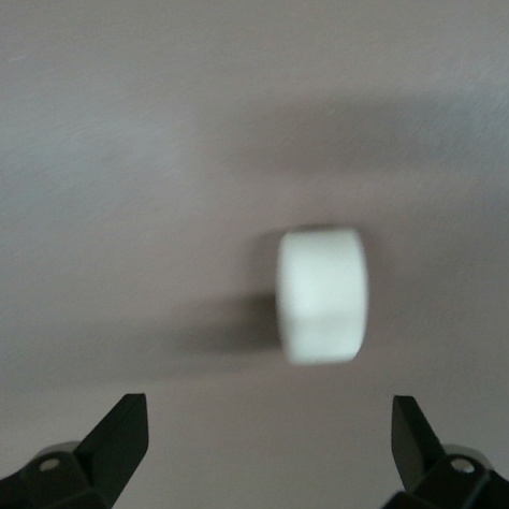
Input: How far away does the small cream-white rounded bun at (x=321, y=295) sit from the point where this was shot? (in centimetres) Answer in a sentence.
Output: The estimated depth of the small cream-white rounded bun at (x=321, y=295) from the camera is 17.1 cm.
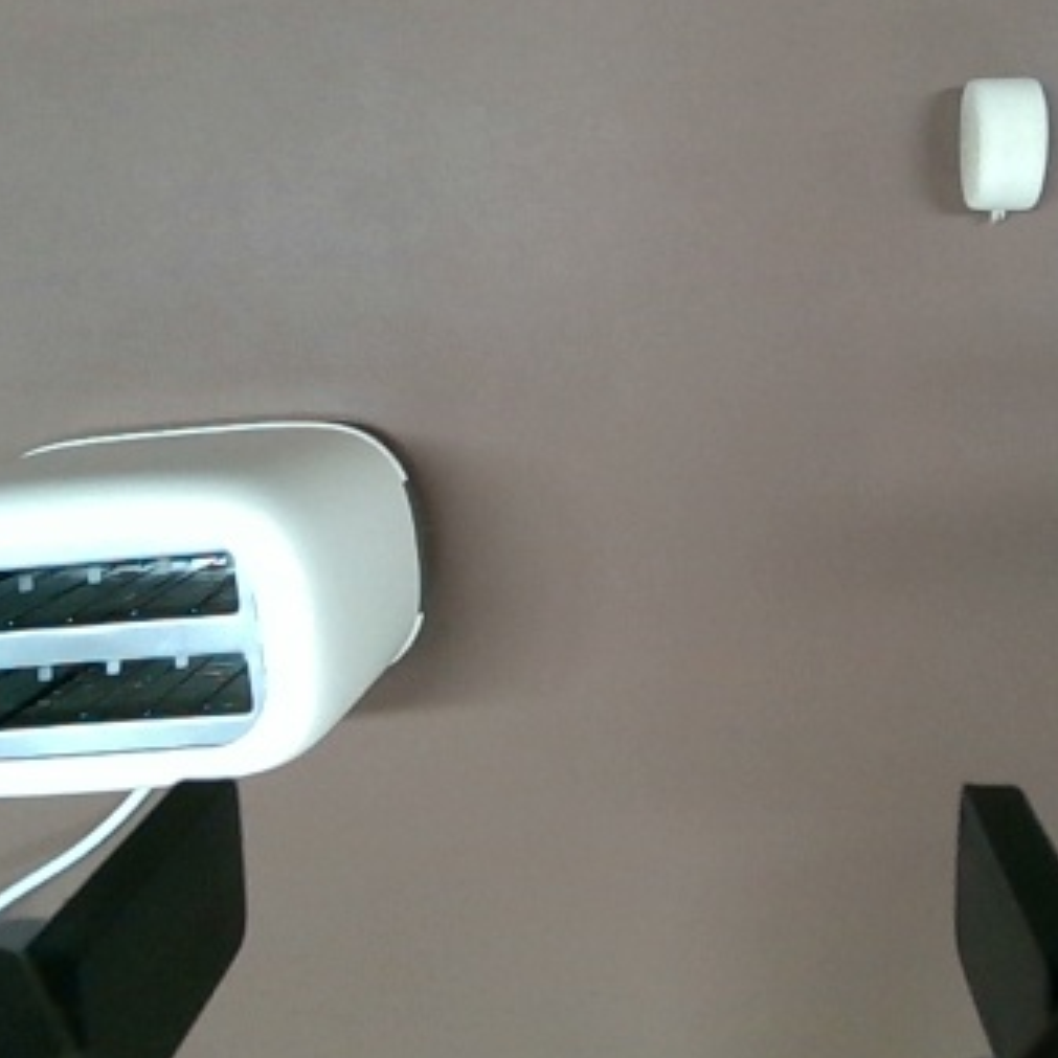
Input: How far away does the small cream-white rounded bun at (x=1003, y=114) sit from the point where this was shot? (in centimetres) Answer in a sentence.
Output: The estimated depth of the small cream-white rounded bun at (x=1003, y=114) from the camera is 56.5 cm.
